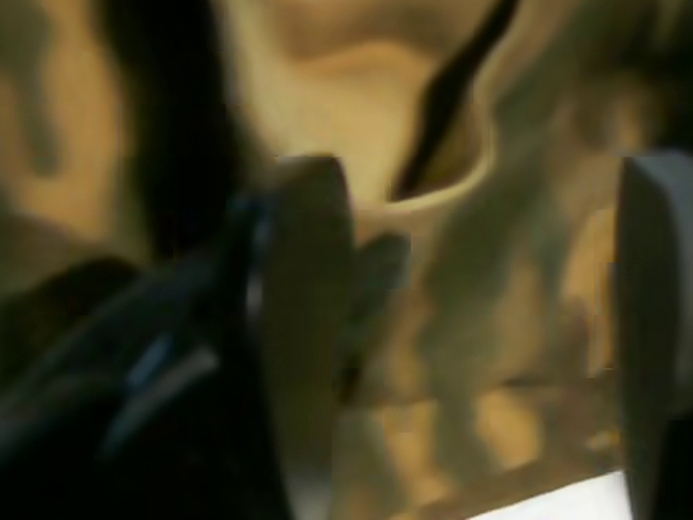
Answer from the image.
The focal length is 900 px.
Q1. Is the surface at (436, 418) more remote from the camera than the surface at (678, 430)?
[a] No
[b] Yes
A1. [b]

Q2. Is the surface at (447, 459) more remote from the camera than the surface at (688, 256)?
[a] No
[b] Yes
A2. [b]

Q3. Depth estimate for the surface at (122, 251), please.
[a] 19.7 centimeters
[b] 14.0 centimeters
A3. [a]

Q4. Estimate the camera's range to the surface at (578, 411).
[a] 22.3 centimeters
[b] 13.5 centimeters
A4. [a]

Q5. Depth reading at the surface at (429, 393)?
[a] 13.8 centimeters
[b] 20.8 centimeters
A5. [b]

